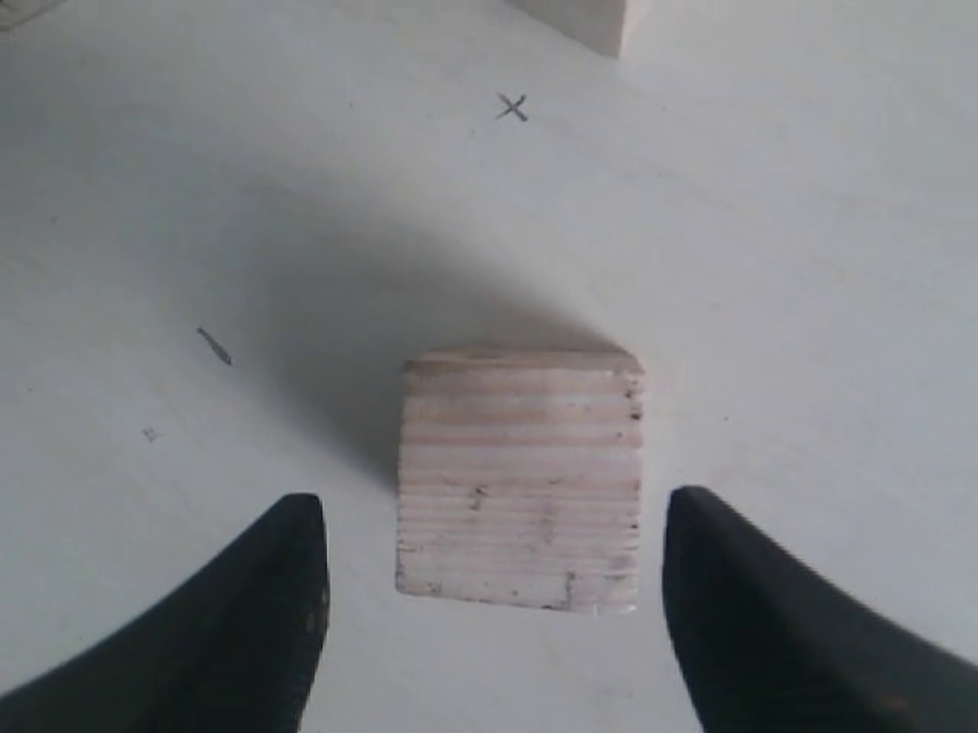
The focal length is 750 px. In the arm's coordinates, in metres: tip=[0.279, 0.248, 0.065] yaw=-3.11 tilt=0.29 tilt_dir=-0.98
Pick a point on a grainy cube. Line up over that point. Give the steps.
Grainy cube: pixel (521, 442)
Spot straight below the gripper: (519, 483)
Gap right in the picture ≈ 0.000 m
Gap up in the picture ≈ 0.008 m
Picture right, in the arm's axes = (cos(yaw), sin(yaw)) = (cos(-3.11), sin(-3.11)) = (-1.000, -0.032)
Picture up, in the arm's axes = (-sin(yaw), cos(yaw)) = (0.032, -1.000)
Move = gap right · picture right + gap up · picture up = 0.000 · (-1.000, -0.032) + 0.008 · (0.032, -1.000) = (0.000, -0.008) m
Goal = tip + move = (0.279, 0.248) + (0.000, -0.008) = (0.279, 0.240) m
Length of the move = √(0.000² + (-0.008)²) = 0.008 m
Already lined up (within 0.02 m)? 0.008 < 0.02, so yes
